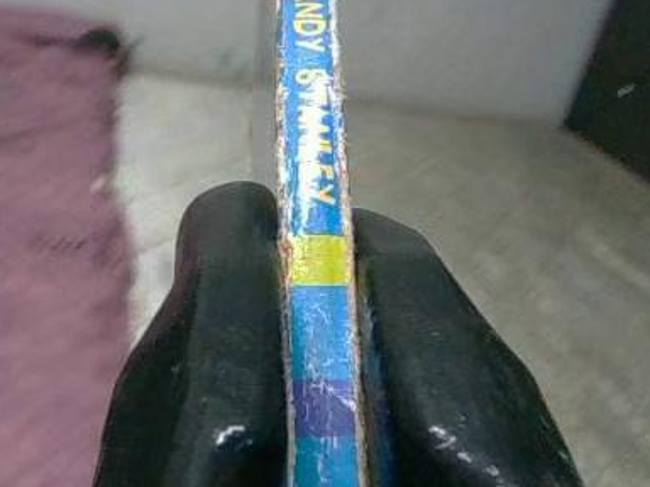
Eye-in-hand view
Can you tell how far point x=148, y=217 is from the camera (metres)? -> ~0.847 m
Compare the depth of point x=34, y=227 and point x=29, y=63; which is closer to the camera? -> point x=34, y=227
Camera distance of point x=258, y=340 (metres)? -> ~0.065 m
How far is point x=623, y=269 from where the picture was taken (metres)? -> ~1.078 m
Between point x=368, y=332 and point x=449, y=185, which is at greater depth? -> point x=449, y=185
